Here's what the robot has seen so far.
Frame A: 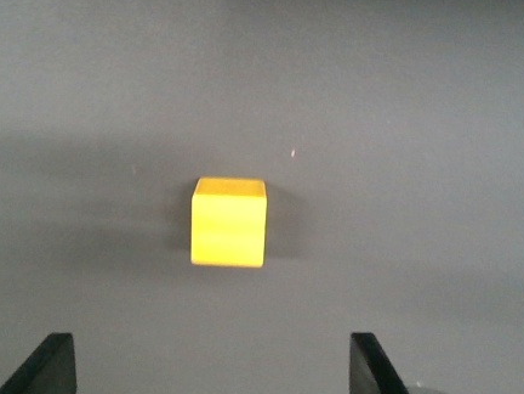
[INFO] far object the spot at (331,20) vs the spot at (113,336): the spot at (113,336)
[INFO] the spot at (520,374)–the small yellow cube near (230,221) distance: 11.6 inches
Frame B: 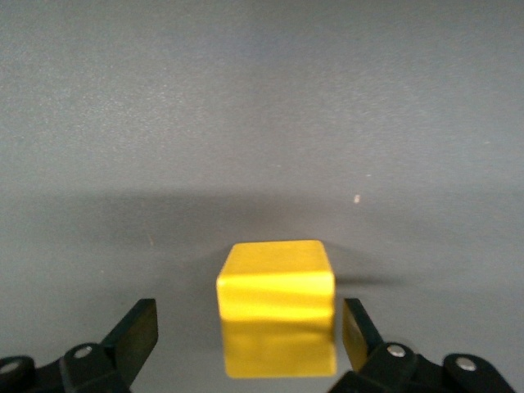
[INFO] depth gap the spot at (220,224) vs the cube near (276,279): 2.0 inches
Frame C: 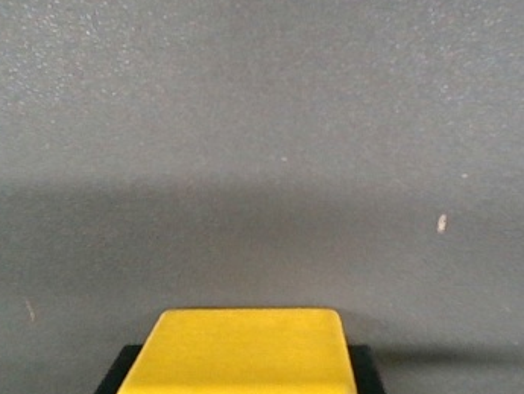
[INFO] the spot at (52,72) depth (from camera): 6.3 inches
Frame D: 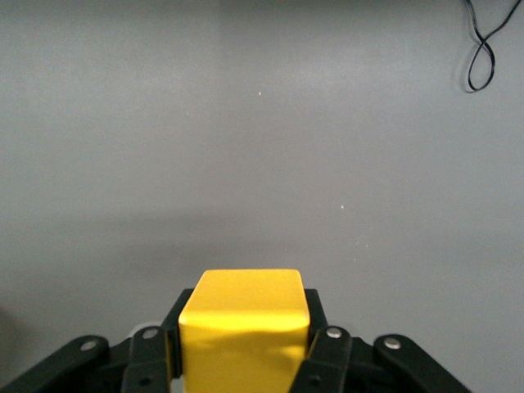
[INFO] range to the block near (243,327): 4.5 inches
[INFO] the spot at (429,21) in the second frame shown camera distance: 6.3 inches
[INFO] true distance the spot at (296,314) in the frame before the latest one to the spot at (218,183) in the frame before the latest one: 1.6 inches
